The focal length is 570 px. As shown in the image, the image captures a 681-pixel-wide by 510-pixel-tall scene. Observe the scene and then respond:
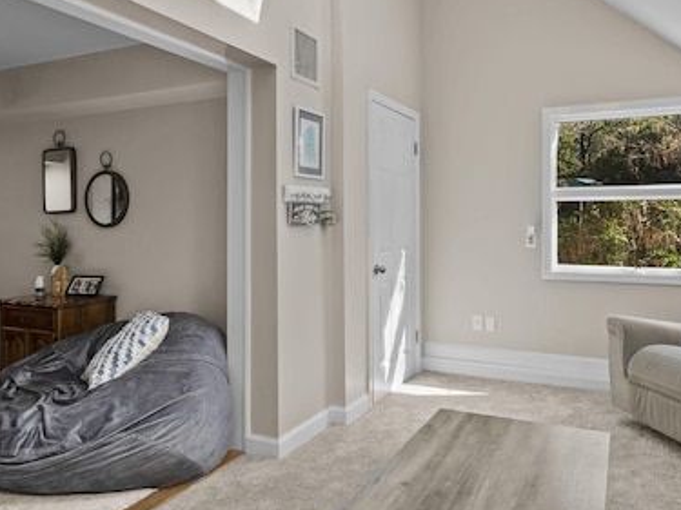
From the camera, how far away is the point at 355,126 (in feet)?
11.7

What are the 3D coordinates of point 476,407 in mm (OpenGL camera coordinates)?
(912, -1007, -3832)

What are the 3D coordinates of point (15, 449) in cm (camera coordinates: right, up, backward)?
(-143, -85, -268)

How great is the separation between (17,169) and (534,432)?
14.7 ft

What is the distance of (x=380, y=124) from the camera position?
396 centimetres

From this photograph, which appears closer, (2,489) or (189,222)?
(2,489)

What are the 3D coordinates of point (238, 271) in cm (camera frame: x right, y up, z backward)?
(-54, -8, -314)

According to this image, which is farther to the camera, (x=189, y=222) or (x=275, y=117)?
(x=189, y=222)

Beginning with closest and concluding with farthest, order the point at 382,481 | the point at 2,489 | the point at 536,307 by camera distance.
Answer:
the point at 382,481 < the point at 2,489 < the point at 536,307

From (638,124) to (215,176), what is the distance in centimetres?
308

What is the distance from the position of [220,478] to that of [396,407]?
1.38 meters

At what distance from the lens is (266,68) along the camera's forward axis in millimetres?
2981

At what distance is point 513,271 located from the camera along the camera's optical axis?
444cm

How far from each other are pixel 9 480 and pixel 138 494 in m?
0.56

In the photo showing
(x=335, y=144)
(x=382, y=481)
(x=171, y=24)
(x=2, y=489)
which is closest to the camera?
(x=382, y=481)

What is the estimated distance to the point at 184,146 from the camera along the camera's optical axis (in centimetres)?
396

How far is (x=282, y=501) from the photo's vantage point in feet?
8.55

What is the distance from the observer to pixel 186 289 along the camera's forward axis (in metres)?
4.04

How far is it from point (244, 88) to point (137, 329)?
1497 mm

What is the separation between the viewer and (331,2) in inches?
135

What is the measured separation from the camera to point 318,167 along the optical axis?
333 cm

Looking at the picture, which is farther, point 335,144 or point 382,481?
point 335,144

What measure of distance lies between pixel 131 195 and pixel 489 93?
9.31 feet
